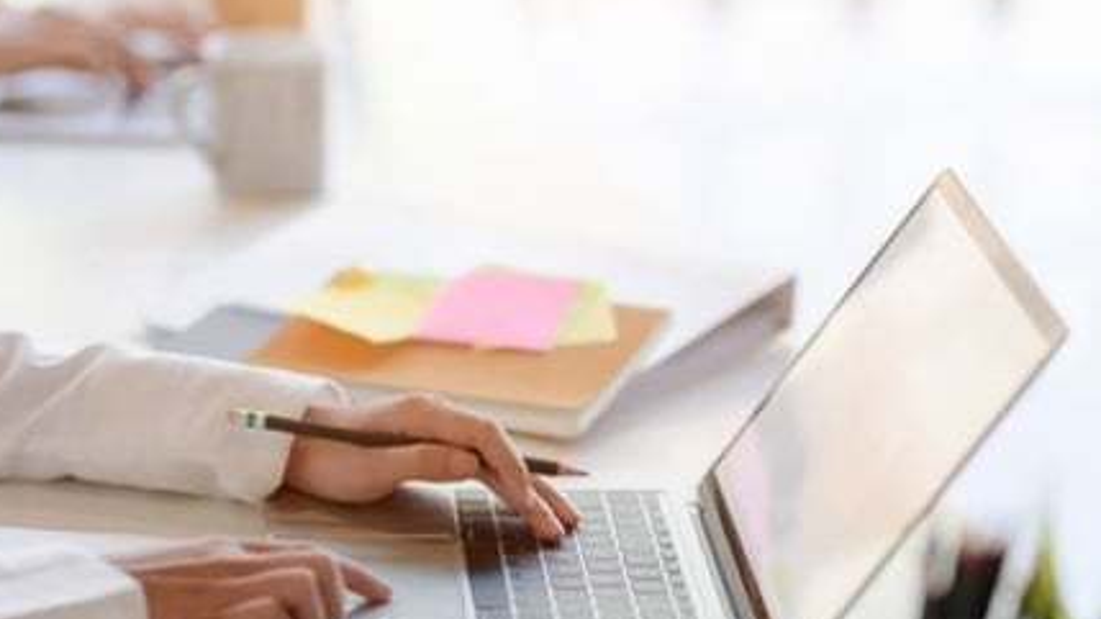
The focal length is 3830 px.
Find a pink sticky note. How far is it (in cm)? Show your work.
Pixel: (499, 309)
Edge pixels: (422, 317), (573, 301)
Size in pixels = sqrt((573 - 422)^2 + (317 - 301)^2) = 152 px
Actual size: about 7.9 cm
Depth = focal length * actual size / size in pixels = 3830 * 7.9 / 152 = 199.1 cm
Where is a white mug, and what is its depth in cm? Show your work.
Pixel: (257, 111)
Edge pixels: (227, 29), (288, 196)
Size in pixels = sqrt((288 - 227)^2 + (196 - 29)^2) = 178 px
Actual size: about 10.8 cm
Depth = focal length * actual size / size in pixels = 3830 * 10.8 / 178 = 232.4 cm
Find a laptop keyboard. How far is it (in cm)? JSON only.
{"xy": [581, 597], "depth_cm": 164.6}
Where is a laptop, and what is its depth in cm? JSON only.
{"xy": [727, 535], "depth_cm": 170.9}
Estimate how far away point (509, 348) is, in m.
1.928
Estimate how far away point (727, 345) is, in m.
2.006
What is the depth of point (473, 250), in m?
2.106
